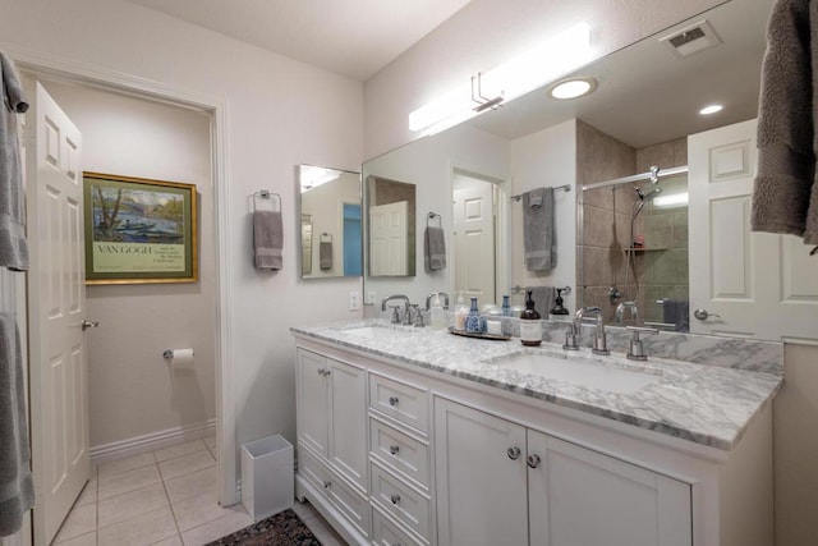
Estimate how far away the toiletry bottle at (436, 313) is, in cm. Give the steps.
Opposite edges: (437, 293), (438, 329)
True size: about 18.6 cm
Size in the image = sqrt((438 - 437)^2 + (329 - 293)^2) = 36 px
Focal length: about 380 px
Depth = focal length * true size / size in the image = 380 * 18.6 / 36 = 196.3 cm
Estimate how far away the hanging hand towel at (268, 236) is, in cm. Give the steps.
Opposite edges: (267, 210), (268, 270)
True size: about 33.1 cm
Size in the image = sqrt((268 - 267)^2 + (270 - 210)^2) = 60 px
Depth = focal length * true size / size in the image = 380 * 33.1 / 60 = 209.6 cm
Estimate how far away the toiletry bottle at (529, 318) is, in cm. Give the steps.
Opposite edges: (530, 290), (531, 346)
True size: about 22.0 cm
Size in the image = sqrt((531 - 530)^2 + (346 - 290)^2) = 56 px
Depth = focal length * true size / size in the image = 380 * 22.0 / 56 = 149.3 cm
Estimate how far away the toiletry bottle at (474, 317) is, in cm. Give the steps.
Opposite edges: (475, 297), (473, 333)
True size: about 16.7 cm
Size in the image = sqrt((475 - 473)^2 + (333 - 297)^2) = 36 px
Depth = focal length * true size / size in the image = 380 * 16.7 / 36 = 176.3 cm
